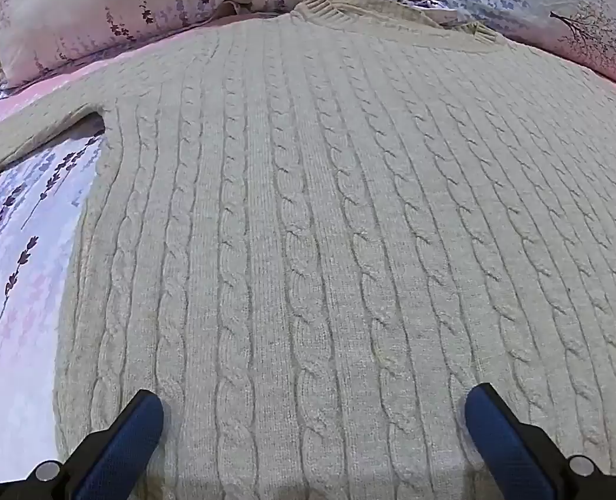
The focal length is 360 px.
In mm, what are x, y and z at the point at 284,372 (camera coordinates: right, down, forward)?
(-8, 39, 112)

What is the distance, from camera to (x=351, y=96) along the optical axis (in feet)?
0.694

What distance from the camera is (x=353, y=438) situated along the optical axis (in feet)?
0.321

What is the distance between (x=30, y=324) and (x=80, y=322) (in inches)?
1.53

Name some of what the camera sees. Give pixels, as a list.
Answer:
- beige cable-knit sweater (316, 236)

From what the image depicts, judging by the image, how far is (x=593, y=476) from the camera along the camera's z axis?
4.9 cm

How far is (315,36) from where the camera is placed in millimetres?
283

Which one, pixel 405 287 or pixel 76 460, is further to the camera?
pixel 405 287

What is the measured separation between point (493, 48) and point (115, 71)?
1.228 ft

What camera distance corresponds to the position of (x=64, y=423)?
0.098m

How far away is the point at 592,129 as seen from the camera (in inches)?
8.56

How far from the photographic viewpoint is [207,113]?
0.673 feet

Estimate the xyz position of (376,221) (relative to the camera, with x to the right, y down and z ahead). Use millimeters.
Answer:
(28, -12, 148)

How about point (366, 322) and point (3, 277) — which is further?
point (3, 277)

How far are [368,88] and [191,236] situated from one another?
15.2cm

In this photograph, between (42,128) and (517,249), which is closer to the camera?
(517,249)

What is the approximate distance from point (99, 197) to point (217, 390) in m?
0.116

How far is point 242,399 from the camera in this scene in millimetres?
106
